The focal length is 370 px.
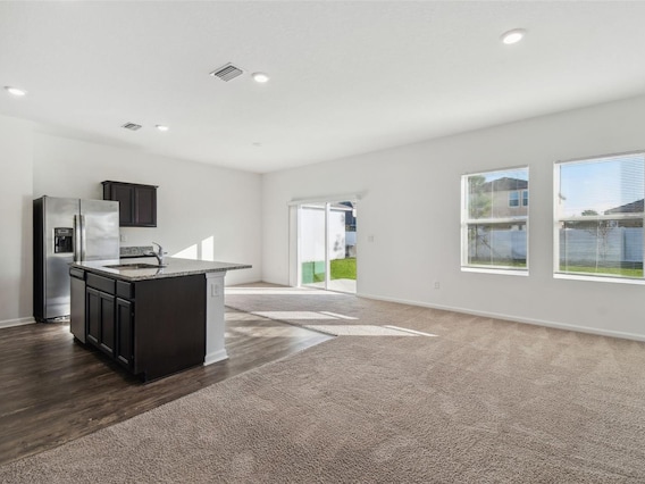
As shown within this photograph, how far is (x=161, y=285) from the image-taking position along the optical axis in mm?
3195

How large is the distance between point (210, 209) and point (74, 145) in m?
2.60

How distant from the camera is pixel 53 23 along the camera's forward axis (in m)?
2.81

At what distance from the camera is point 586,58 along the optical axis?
3301mm

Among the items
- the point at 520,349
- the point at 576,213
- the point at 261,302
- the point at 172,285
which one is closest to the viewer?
the point at 172,285

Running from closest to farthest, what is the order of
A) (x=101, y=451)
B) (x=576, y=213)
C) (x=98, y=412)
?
(x=101, y=451)
(x=98, y=412)
(x=576, y=213)

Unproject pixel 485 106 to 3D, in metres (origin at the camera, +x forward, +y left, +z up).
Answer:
(4.39, -1.93, 1.60)

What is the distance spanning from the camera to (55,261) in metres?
4.98

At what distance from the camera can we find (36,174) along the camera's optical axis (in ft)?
17.9

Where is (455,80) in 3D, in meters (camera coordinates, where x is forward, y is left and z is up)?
(3.70, -1.33, 1.61)

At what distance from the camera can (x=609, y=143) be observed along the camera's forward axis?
4305 millimetres

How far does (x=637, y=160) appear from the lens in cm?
422

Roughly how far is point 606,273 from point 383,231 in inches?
125

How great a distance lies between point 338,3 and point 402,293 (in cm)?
457

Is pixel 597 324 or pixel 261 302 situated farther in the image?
pixel 261 302

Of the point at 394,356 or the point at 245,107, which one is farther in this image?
the point at 245,107

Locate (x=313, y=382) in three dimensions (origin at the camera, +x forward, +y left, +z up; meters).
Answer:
(3.11, 0.07, -1.17)

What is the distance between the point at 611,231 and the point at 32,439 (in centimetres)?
582

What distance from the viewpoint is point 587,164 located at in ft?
14.9

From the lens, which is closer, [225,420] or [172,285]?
[225,420]

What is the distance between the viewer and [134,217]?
6186mm

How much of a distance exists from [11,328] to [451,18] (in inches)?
232

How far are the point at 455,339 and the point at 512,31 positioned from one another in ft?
10.0
